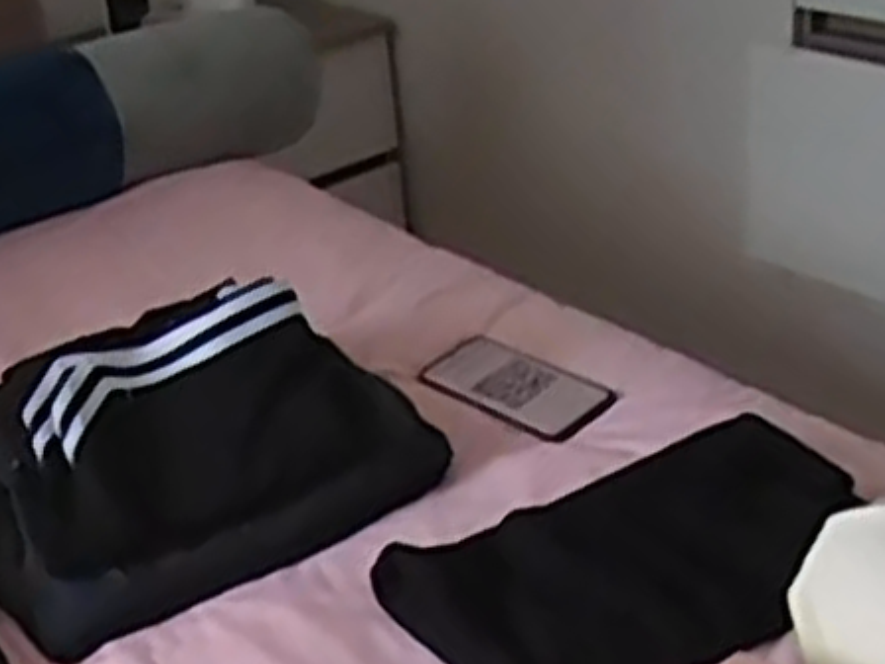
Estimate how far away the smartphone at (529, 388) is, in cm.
115.1
